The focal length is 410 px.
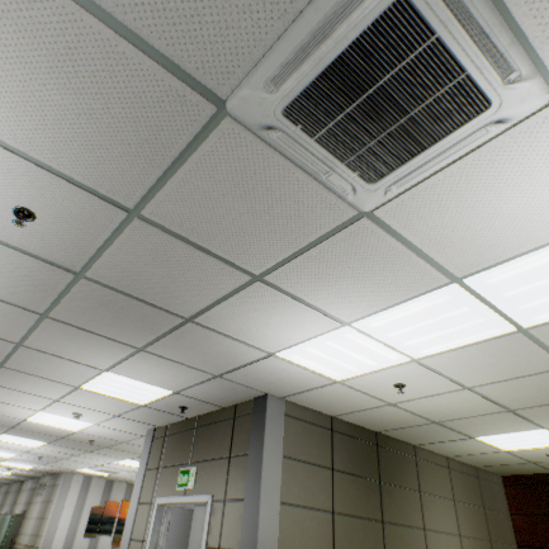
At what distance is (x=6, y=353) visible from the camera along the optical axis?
4710 millimetres

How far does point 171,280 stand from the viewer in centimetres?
314

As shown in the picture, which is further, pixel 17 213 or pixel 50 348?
pixel 50 348

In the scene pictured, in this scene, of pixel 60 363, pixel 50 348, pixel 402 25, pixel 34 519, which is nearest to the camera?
pixel 402 25

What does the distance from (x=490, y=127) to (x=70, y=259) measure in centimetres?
280

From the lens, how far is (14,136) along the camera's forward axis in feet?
6.79

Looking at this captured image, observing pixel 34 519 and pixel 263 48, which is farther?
pixel 34 519

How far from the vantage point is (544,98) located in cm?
171

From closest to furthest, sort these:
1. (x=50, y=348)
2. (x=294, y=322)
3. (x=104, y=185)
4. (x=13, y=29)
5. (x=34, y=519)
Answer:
1. (x=13, y=29)
2. (x=104, y=185)
3. (x=294, y=322)
4. (x=50, y=348)
5. (x=34, y=519)

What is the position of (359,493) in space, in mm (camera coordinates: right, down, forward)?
(1151, 2993, 5641)

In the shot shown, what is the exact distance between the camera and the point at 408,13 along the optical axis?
145 cm

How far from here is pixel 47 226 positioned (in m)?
2.68

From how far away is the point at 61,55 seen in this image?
5.57 ft

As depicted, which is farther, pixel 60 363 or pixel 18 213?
pixel 60 363

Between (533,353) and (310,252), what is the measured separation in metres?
2.48

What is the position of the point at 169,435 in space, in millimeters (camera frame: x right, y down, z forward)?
(-1774, 2693, 6799)

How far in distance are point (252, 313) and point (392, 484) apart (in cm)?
432

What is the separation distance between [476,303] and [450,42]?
2120mm

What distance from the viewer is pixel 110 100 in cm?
187

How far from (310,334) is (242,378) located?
1478 millimetres

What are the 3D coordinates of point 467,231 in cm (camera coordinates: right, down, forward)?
(115, -26, 246)

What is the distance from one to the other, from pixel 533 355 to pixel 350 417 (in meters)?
2.75

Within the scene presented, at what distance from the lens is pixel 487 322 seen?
3.35 meters
